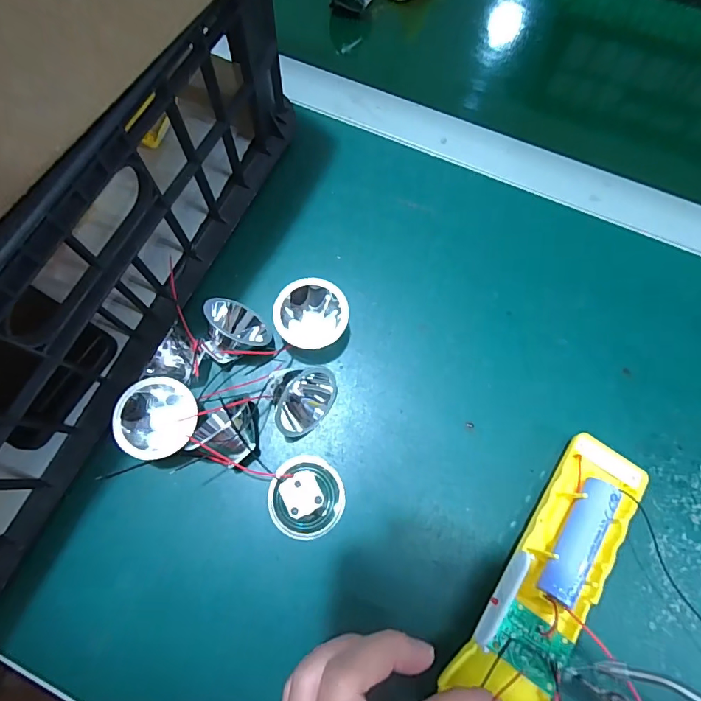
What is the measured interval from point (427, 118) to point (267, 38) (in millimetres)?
137

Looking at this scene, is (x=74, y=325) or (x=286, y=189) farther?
(x=286, y=189)

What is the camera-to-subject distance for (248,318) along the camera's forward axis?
27.6cm

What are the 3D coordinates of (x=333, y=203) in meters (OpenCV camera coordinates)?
(-0.013, -0.109, 0.316)

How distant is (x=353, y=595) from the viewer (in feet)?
0.812

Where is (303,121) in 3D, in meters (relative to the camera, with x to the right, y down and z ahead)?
(-0.037, -0.177, 0.328)

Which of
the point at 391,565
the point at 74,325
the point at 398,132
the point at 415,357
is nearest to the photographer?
the point at 74,325

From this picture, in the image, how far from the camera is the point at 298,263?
0.301 meters

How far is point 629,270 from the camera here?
1.004ft

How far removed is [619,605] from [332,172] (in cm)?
32.7

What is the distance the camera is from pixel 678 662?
0.239 meters

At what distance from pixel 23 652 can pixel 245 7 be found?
0.363 m

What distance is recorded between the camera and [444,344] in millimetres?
289

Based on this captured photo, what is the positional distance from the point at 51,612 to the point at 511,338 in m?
0.315

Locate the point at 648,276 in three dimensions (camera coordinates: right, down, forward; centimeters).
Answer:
(20.6, -5.2, 30.4)

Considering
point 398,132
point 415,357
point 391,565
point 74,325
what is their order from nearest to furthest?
point 74,325
point 391,565
point 415,357
point 398,132

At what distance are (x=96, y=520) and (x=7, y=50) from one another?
0.232 meters

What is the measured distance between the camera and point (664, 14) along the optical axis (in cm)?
50.4

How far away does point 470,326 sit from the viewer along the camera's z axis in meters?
0.294

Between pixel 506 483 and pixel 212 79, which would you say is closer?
pixel 212 79

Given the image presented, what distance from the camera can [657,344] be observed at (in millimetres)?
293

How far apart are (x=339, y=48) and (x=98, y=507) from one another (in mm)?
430
